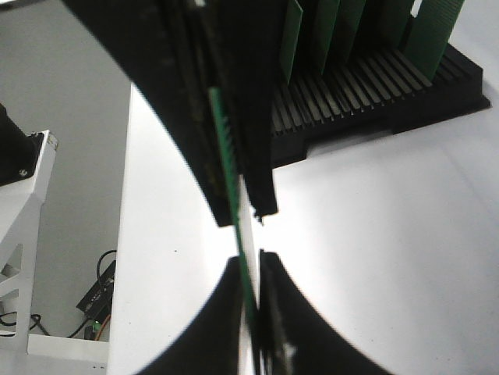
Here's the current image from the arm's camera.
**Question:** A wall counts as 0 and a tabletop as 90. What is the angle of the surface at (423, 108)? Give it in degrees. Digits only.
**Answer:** 5

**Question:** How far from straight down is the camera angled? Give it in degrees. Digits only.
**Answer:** 41

